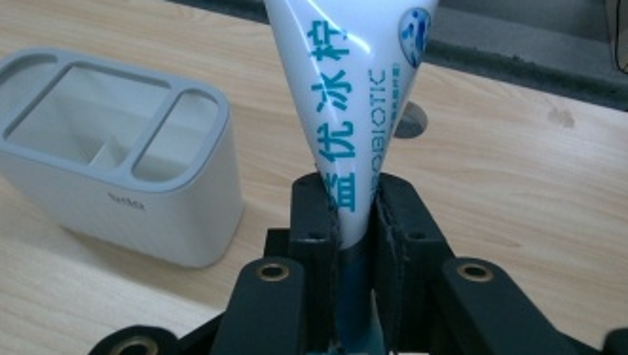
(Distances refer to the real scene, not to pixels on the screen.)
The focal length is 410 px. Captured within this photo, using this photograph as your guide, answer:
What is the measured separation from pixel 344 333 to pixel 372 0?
0.070 meters

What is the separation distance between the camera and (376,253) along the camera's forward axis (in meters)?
0.091

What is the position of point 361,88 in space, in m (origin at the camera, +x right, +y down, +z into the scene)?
(0.009, -0.017, 0.079)

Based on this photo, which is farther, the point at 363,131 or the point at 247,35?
the point at 247,35

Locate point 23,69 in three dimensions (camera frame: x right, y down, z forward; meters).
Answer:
(-0.183, -0.068, 0.257)

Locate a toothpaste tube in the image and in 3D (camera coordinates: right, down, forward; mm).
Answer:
(351, 76), at (7, -19, 78)

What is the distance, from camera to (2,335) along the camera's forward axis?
10.50 inches

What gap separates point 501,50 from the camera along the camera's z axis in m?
1.359

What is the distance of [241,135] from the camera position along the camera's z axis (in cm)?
36.6

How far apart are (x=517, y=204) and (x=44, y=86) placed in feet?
1.132

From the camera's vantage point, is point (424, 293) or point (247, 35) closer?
point (424, 293)

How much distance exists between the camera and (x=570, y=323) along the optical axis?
28.3 centimetres

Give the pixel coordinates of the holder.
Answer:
(103, 154)

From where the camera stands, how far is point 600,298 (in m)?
0.294

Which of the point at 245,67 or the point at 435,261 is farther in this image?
the point at 245,67

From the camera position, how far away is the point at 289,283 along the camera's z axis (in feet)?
0.222

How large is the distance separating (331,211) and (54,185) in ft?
0.697

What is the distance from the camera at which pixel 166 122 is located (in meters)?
0.232
